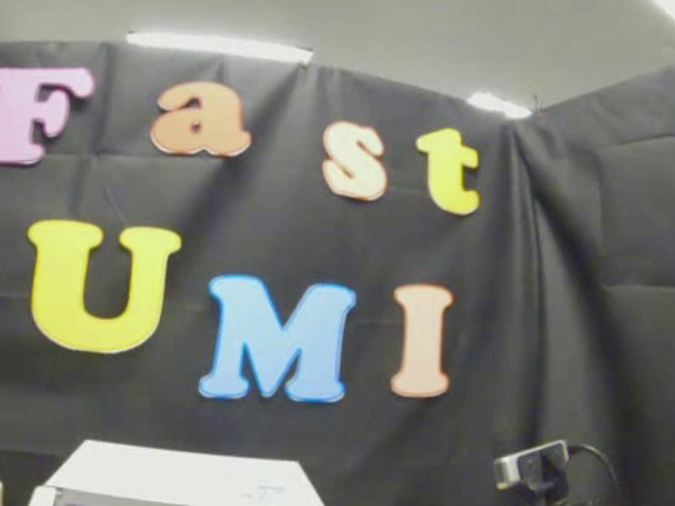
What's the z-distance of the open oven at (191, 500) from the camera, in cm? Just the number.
61.6

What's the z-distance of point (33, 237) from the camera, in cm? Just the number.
99.2

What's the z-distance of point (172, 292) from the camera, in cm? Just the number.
111.2

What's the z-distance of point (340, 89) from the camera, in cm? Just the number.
147.8

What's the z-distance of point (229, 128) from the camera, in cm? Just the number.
128.9

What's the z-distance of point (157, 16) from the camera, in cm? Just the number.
275.0

